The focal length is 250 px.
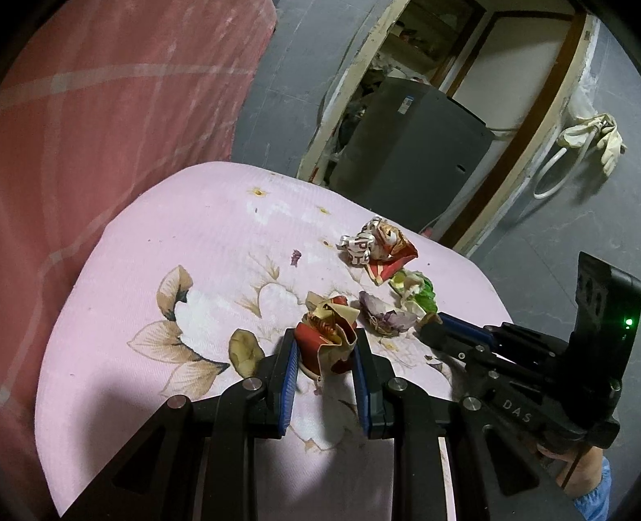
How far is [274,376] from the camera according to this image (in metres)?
0.082

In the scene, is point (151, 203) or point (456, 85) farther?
point (456, 85)

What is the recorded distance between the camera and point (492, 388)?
102mm

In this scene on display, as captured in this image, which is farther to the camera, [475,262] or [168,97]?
[475,262]

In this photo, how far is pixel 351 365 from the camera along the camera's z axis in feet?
0.367

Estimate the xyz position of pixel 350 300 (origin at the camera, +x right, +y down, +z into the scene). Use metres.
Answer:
(0.021, 0.028, 0.174)

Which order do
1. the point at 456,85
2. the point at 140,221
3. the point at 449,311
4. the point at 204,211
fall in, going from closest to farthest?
the point at 140,221
the point at 204,211
the point at 449,311
the point at 456,85

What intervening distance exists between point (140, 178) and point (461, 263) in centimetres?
42.0

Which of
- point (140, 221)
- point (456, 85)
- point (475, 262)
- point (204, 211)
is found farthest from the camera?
point (456, 85)

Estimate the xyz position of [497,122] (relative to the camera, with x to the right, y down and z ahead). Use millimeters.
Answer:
(957, -768, 956)

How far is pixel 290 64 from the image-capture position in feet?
1.506

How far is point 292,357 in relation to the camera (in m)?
0.099

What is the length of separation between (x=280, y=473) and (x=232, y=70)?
432 millimetres

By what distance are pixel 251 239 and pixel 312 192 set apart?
120 millimetres

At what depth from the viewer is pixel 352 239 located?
0.668 ft

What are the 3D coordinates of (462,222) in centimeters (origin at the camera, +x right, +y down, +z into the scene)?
(60.5, -16.8, 94.2)

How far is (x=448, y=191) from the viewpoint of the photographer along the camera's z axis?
1154 millimetres

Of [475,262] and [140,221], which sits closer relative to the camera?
[140,221]

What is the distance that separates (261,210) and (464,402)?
0.184 m

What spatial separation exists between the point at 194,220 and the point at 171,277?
0.184 ft

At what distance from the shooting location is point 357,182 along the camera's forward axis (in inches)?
48.27

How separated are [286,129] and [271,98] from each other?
0.095 m

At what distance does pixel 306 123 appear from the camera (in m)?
0.574
